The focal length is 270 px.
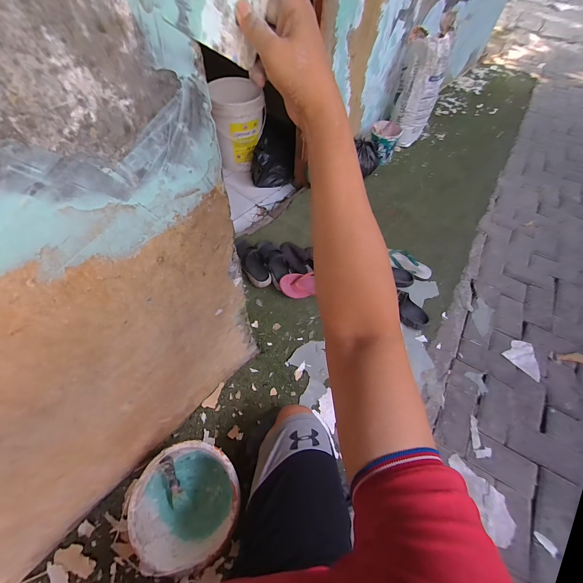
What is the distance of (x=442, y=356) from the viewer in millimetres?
1051

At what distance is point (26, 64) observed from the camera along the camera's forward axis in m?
0.188

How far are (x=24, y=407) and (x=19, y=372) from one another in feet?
0.255

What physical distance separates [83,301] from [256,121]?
1418mm

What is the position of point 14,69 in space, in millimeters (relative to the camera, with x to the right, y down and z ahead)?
(-192, -154, 185)

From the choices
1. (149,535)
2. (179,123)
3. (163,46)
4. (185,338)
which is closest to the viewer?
(163,46)

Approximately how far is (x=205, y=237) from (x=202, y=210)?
0.162 feet

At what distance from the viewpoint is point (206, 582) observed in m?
0.684

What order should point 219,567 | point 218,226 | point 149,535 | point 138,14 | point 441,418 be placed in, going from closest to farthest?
point 138,14
point 218,226
point 149,535
point 219,567
point 441,418

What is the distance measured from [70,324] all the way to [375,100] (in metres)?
1.954

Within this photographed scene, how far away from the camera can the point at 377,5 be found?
121.9cm

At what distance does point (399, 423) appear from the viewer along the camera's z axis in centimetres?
24.0

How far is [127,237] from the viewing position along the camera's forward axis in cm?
32.5

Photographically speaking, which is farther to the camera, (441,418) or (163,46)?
(441,418)

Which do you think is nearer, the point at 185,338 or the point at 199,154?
the point at 199,154

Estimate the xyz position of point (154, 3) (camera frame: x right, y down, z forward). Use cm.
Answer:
(-11.3, -23.7, 22.4)

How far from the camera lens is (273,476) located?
546 mm

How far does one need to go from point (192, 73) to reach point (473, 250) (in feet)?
5.134

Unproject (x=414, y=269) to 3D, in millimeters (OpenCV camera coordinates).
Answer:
(542, -94, 1211)

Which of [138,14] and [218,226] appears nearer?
[138,14]

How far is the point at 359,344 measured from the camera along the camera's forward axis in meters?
0.287

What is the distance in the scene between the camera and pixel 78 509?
0.641 m

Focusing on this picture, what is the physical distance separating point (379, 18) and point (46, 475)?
1965 mm
